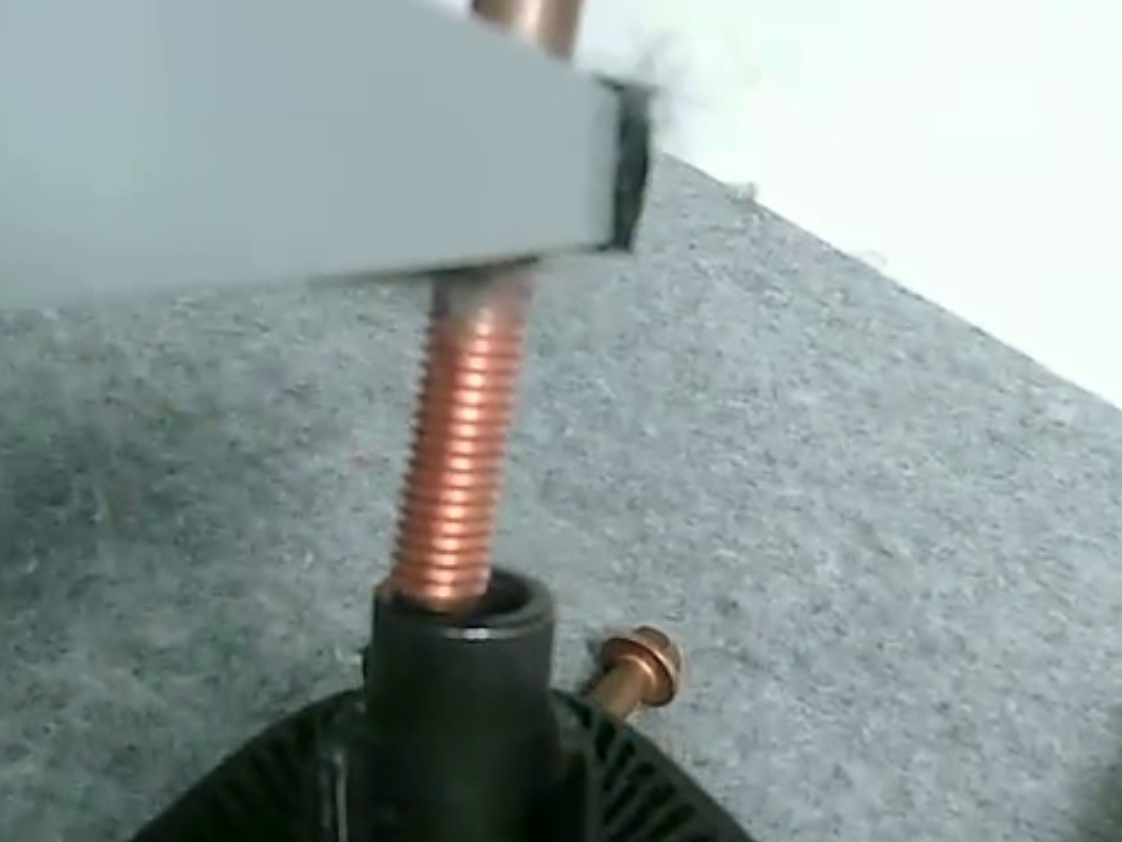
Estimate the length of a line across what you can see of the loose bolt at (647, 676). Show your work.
Physical size ≈ 2.1 cm
Edge pixels: (596, 659), (680, 688)
Size in pixels = sqrt((680 - 596)^2 + (688 - 659)^2) = 89 px
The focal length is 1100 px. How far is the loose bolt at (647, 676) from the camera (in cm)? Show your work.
Depth = focal length * physical size / size in pixels = 1100 * 2.1 / 89 = 26.0 cm
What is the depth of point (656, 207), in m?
0.461
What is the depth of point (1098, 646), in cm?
32.1
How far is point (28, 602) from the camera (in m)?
0.242
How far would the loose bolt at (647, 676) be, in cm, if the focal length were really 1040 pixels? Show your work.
Depth = focal length * physical size / size in pixels = 1040 * 2.1 / 89 = 24.5 cm
